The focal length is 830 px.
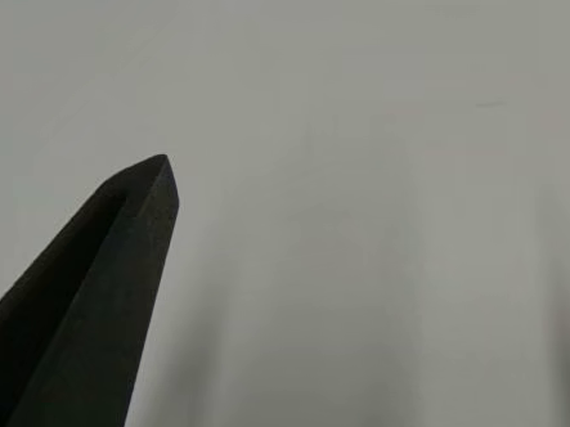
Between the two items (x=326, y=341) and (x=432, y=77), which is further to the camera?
(x=432, y=77)

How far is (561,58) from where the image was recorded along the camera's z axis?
0.342 metres

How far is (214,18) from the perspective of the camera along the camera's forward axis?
388mm

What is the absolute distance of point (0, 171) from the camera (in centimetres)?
31.3

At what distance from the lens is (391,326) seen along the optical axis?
0.785 feet

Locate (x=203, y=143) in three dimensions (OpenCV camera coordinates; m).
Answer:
(-0.028, -0.026, 0.316)

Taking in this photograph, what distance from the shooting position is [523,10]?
0.376 m

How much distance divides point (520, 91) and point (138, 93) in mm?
152

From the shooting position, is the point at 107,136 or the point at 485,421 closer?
the point at 485,421

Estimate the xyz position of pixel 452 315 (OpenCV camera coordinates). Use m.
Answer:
(0.050, 0.030, 0.239)

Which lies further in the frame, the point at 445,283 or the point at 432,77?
the point at 432,77

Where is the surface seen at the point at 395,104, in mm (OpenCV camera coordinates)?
(44, -43, 324)

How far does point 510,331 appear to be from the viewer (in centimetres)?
23.2

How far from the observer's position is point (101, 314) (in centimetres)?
9.7

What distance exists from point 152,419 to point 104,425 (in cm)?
13.2

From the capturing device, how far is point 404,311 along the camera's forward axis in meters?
0.242

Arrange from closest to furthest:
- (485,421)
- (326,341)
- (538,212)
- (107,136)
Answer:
(485,421), (326,341), (538,212), (107,136)

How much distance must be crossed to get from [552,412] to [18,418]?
0.535 ft

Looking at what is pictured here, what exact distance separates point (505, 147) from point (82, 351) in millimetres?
233

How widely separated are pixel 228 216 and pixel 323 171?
0.038 m

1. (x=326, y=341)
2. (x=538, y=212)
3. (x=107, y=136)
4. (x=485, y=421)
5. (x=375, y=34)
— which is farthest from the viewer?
(x=375, y=34)

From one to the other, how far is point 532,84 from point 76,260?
0.264 metres

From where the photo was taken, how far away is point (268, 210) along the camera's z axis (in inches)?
11.14
